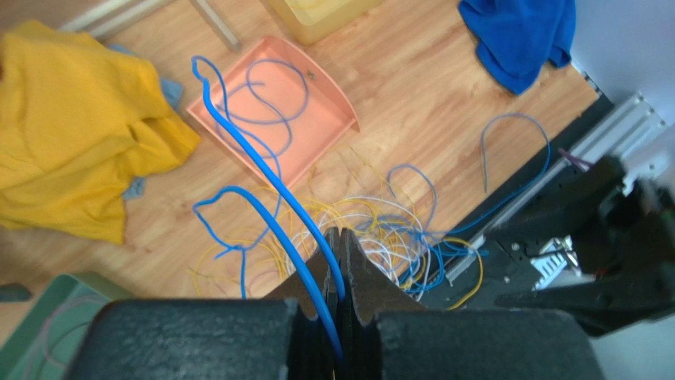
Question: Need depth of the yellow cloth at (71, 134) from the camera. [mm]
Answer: 377

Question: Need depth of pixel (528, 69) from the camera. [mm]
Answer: 590

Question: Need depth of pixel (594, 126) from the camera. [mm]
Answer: 625

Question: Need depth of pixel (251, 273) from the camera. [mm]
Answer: 493

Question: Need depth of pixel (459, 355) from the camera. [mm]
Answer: 30

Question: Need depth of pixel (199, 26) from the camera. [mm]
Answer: 543

